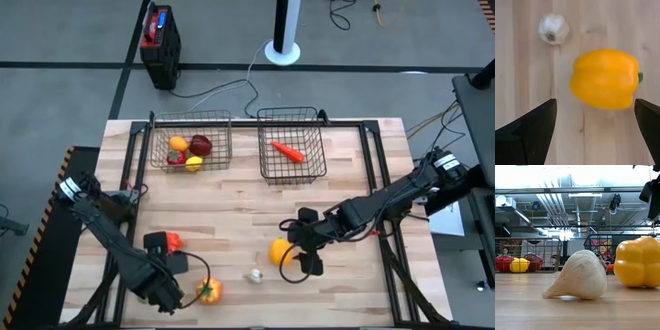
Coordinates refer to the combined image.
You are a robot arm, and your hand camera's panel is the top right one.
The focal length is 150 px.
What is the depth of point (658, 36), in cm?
22.2
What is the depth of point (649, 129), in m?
0.088
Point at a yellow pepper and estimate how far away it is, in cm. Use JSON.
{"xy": [605, 78], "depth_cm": 16.0}
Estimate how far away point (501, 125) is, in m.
0.249
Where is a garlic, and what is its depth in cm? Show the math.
Pixel: (553, 29)
Edges: (539, 21), (566, 35)
Size in the image = √((566 - 539)² + (35 - 21)²) = 30 px
Real size ≈ 4.2 cm
Depth = focal length × real size / size in the image = 150 × 4.2 / 30 = 21.0 cm
